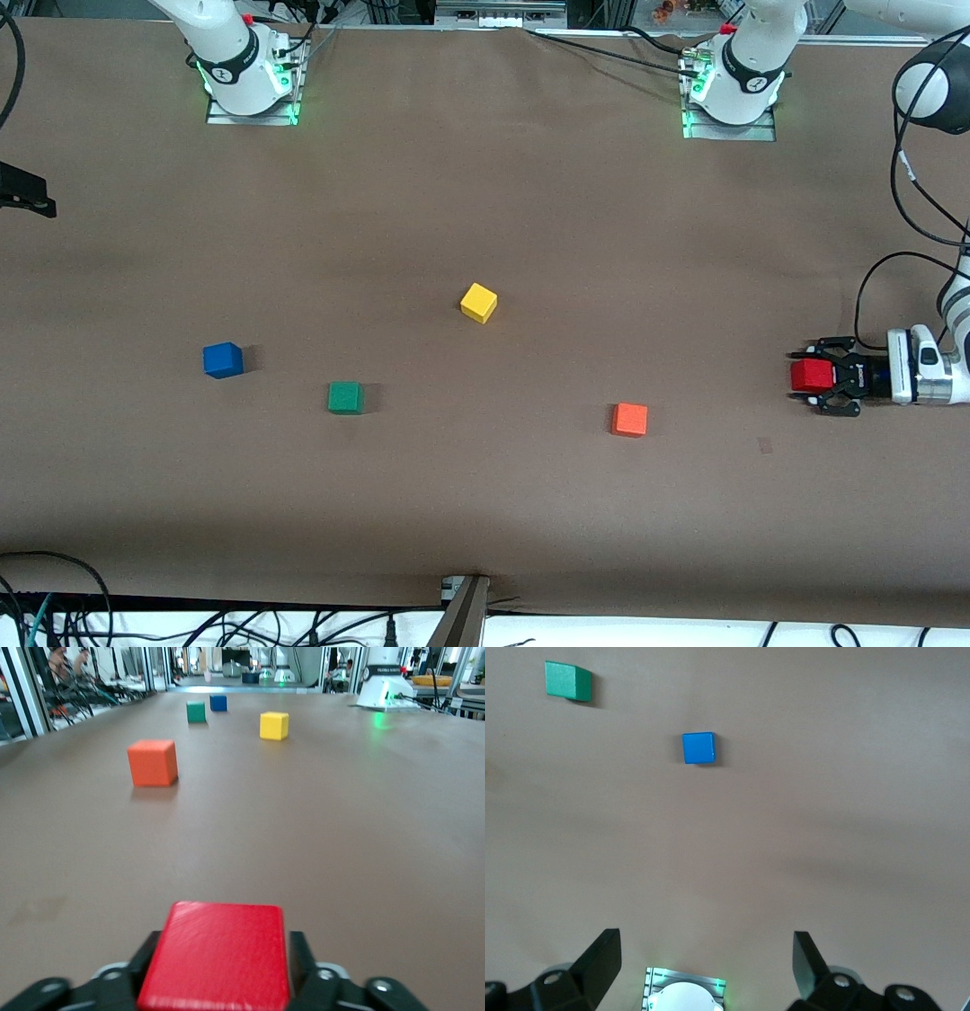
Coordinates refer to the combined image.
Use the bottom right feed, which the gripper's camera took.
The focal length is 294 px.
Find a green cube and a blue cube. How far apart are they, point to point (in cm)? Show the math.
Green cube: at (569, 681), depth ≈ 45.9 cm
Blue cube: at (698, 748), depth ≈ 49.2 cm
Offset across the image ≈ 22.4 cm
Depth offset = 49.2 - 45.9 = 3.3 cm
Straight-line distance = sqrt(offset across the image^2 + depth offset^2) = sqrt(22.4^2 + 3.3^2) = 22.6 cm
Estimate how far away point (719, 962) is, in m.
0.692
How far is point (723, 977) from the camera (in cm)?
70.6
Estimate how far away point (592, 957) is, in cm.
12.1
